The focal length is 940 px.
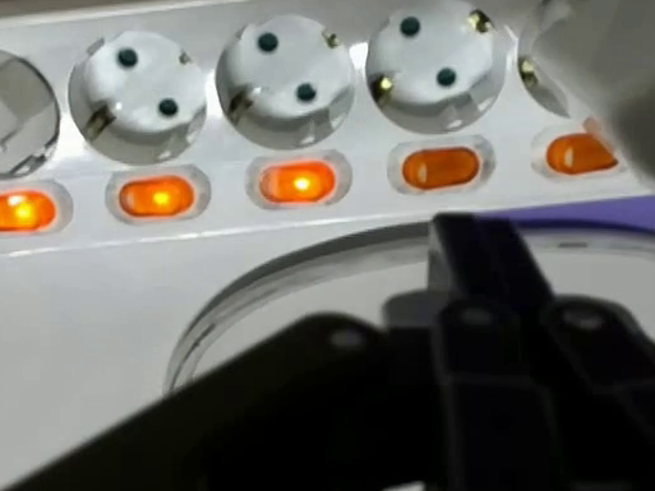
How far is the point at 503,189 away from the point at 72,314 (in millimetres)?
158

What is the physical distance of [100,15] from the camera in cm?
24.9

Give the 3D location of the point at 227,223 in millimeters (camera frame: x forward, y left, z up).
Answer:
(282, 30, 7)

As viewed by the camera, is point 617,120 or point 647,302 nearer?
point 617,120

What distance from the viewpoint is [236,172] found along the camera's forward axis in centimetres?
27.4

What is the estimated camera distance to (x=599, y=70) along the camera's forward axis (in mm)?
202

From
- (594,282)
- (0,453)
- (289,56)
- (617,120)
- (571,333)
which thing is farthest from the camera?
(0,453)

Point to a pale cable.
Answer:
(319, 260)

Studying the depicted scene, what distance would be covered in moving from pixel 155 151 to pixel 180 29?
1.57 inches

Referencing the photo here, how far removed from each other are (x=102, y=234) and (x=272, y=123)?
0.201ft

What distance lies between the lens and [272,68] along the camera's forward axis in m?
0.273

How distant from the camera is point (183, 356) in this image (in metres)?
0.336

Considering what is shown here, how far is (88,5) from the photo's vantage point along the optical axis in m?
0.255

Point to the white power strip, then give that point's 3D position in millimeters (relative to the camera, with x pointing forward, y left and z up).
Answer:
(364, 134), at (268, -11, 32)

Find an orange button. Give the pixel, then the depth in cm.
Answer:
(439, 167), 27.3 cm

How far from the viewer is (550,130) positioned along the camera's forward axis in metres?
0.267

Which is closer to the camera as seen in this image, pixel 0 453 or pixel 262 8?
pixel 262 8

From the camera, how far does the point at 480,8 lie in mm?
251

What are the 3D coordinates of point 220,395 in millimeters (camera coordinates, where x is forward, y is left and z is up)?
(109, 12, -17)

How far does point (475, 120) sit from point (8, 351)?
0.187 metres
